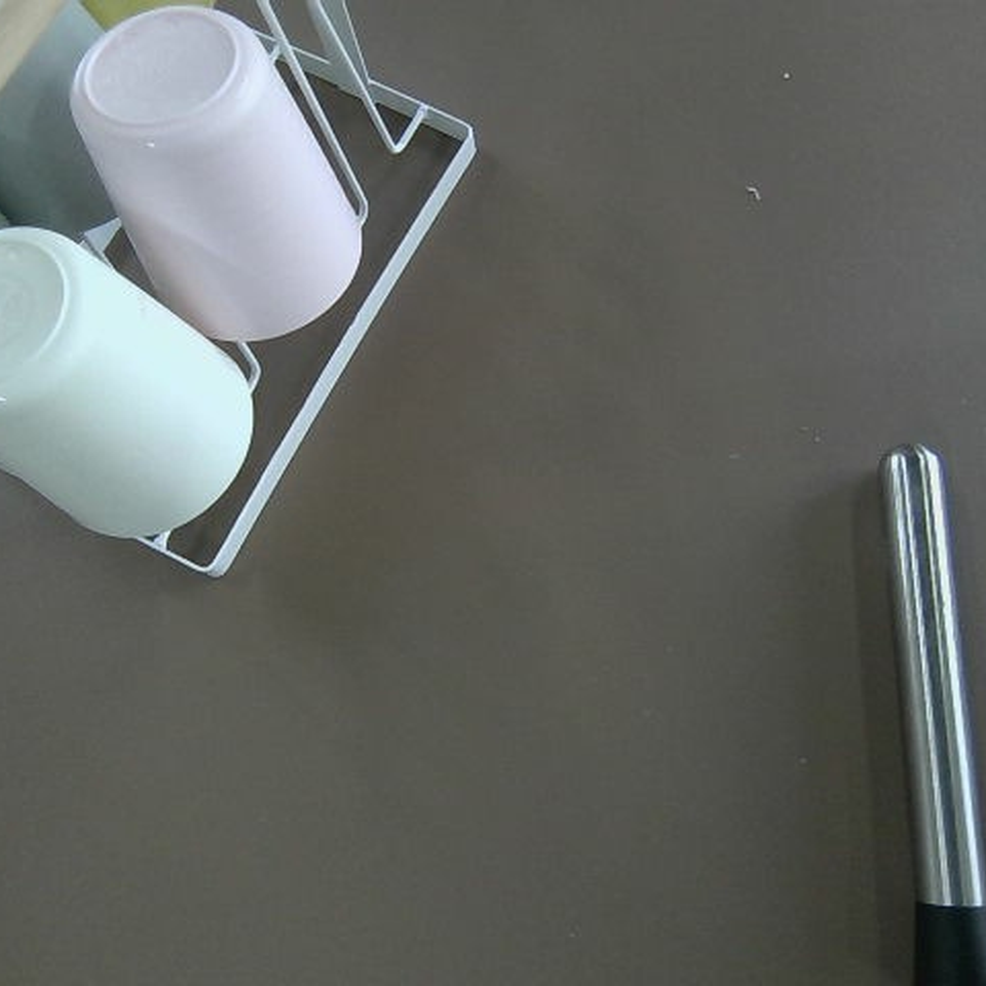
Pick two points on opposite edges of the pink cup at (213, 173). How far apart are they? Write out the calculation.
True span: about 6.2 cm
Edges: (122, 219), (306, 127)
Span in pixels = sqrt((306 - 122)^2 + (219 - 127)^2) = 206 px
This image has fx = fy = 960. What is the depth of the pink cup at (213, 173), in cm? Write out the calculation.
Depth = focal length * true span / span in pixels = 960 * 6.2 / 206 = 28.9 cm
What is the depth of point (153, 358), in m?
0.273
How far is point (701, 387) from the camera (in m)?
0.410
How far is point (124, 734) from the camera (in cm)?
38.3
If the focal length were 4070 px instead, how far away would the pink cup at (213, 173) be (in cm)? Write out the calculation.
Depth = focal length * true span / span in pixels = 4070 * 6.2 / 206 = 122.5 cm
